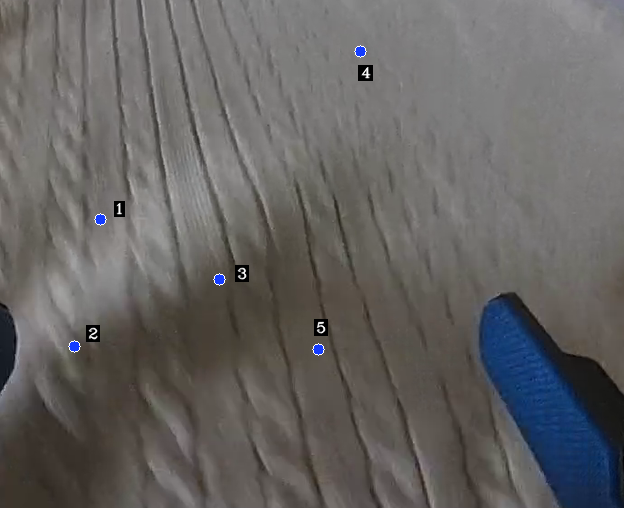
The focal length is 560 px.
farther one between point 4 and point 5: point 4
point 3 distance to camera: 16.4 cm
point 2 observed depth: 13.8 cm
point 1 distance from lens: 16.7 cm
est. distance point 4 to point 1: 16.3 cm
